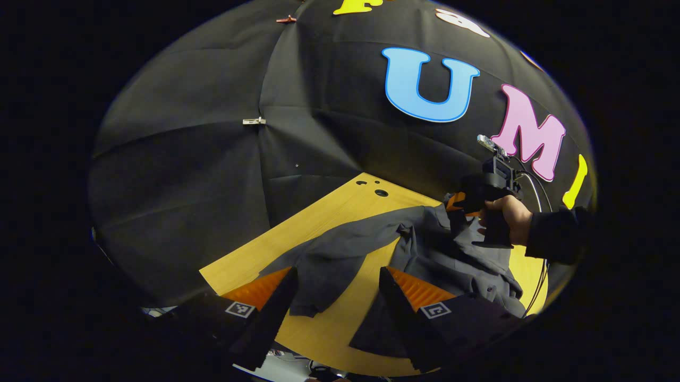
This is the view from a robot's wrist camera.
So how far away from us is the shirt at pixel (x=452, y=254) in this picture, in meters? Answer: 0.360 meters.
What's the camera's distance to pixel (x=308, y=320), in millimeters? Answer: 199 millimeters.
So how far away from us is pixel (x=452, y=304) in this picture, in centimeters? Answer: 6.3 centimeters.
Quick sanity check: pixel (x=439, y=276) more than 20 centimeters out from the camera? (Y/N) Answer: Y.
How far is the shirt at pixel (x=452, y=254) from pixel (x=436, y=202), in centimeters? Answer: 33.6 centimeters.
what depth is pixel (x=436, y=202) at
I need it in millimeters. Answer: 642 millimeters.
